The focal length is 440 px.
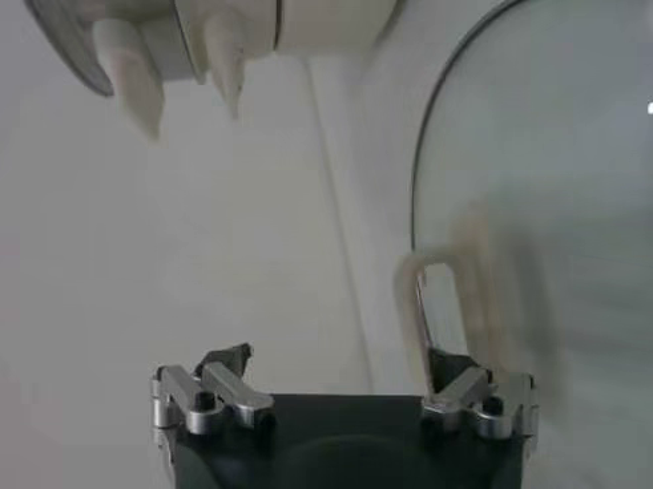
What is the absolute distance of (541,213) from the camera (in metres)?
0.204

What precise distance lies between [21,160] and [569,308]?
64.4 centimetres

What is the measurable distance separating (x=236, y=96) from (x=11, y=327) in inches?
18.83

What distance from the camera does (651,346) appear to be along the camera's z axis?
161 millimetres

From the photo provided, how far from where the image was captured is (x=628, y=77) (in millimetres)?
148

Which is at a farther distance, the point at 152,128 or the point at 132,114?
the point at 152,128

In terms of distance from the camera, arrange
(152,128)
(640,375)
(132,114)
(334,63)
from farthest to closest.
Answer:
(334,63) > (152,128) > (132,114) > (640,375)

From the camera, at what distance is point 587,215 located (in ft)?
0.585

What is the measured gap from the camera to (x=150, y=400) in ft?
1.844

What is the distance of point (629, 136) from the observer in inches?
5.99

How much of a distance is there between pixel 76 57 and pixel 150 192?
1.110 feet

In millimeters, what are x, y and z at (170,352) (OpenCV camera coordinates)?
(-205, 142, 570)

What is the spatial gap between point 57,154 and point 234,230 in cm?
25.3

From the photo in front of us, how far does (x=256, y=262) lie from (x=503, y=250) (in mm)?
402

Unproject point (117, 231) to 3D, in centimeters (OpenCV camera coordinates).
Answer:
(-27.7, -1.7, 57.4)

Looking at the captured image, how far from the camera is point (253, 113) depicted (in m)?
0.607

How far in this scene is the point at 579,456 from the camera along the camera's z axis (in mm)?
214

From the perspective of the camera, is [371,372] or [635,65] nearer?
[635,65]

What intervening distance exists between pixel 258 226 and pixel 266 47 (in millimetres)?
321

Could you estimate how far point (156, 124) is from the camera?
30.3cm

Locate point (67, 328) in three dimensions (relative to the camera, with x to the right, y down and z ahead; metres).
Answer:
(-0.336, 0.109, 0.556)

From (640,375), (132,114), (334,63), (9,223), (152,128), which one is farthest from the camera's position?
(9,223)

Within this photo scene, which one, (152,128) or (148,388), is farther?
(148,388)
